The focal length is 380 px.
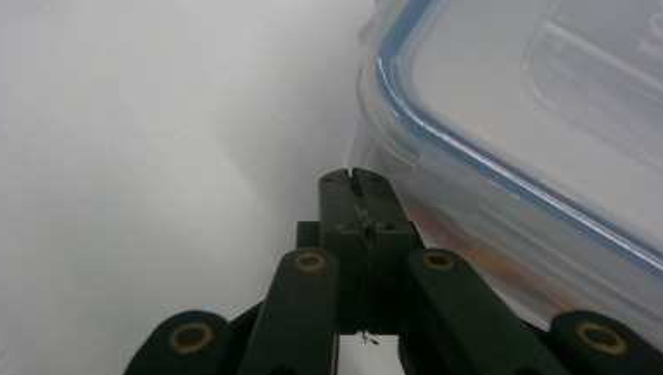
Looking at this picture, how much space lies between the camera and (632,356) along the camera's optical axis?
0.054m

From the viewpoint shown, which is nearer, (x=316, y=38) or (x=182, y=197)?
(x=182, y=197)

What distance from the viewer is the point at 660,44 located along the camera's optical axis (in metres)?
0.172

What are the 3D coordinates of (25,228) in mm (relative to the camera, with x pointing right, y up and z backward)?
(-104, -14, -123)

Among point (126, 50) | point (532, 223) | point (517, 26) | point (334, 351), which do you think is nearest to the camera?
point (334, 351)

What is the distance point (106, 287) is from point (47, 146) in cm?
5.7

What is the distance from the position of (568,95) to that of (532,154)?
4.1 cm

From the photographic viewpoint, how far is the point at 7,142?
0.130 metres

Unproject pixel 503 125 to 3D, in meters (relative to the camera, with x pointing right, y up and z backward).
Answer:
(0.068, 0.025, -0.149)

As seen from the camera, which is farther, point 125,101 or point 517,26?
point 517,26

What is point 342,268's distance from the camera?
7.9cm

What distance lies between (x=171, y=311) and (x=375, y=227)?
0.082 meters

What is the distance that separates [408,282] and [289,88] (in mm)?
102

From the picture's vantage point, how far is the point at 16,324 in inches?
4.52

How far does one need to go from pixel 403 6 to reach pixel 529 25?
0.058m

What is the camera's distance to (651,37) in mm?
173

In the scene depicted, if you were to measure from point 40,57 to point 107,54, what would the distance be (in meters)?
0.025

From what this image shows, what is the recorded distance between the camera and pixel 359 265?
79mm

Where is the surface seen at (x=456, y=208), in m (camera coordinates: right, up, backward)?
(0.041, -0.007, -0.125)

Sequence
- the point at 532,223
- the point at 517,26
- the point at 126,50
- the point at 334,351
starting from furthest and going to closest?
the point at 517,26
the point at 126,50
the point at 532,223
the point at 334,351

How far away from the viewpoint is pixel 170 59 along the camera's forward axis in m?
0.147

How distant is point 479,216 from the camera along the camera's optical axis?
12.3 cm

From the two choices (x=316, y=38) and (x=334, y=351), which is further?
(x=316, y=38)
